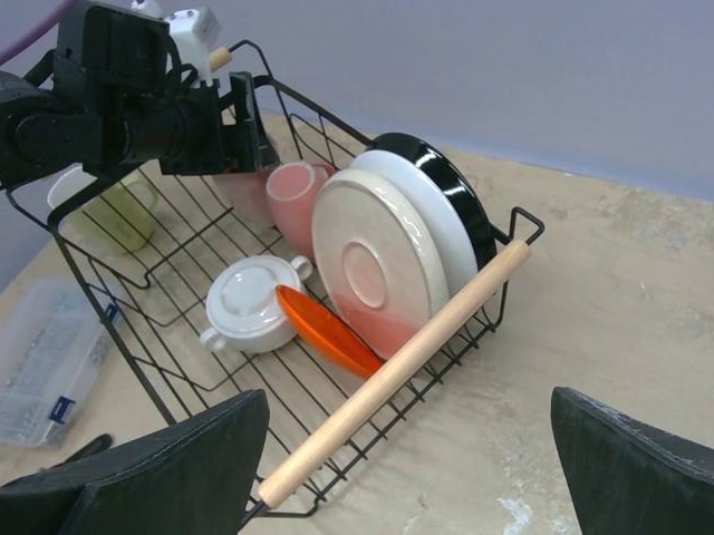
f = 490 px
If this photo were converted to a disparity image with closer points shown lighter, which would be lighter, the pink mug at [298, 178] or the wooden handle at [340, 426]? the wooden handle
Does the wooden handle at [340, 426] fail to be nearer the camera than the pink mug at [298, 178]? no
